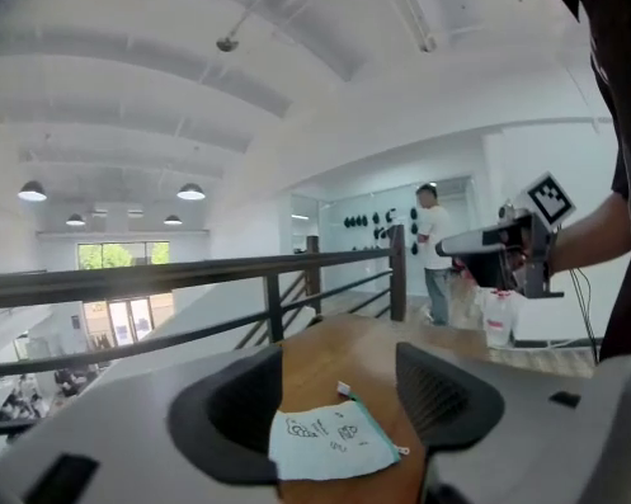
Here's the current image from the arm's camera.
Query: What's nearer the camera in this picture, the spot at <502, 136> or the spot at <357, 132>?
Result: spot at <502, 136>
Query: what depth is the spot at <320, 314> at
[feet]
Result: 9.6
Query: dist the spot at <382, 234> to the spot at <316, 75>, in feet?
Result: 10.7
